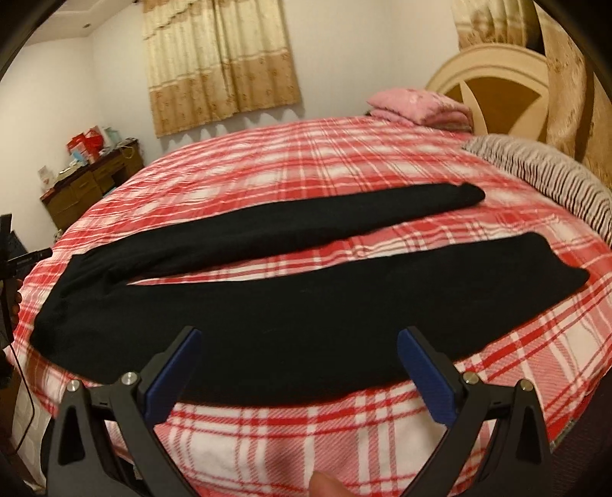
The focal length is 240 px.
[request] Is the folded pink blanket at pixel 417,107 at less than 40 centimeters from the camera? Yes or no?
[reply] no
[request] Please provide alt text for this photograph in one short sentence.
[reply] A pair of black trousers lies spread out on a bed with a red and white checked cover, seen from behind a gripper.
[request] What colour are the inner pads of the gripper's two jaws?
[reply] Dark blue
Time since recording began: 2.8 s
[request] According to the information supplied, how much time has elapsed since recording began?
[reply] 2.8 s
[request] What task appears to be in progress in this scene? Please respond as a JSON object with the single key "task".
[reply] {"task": "handling or folding black trousers on a bed"}
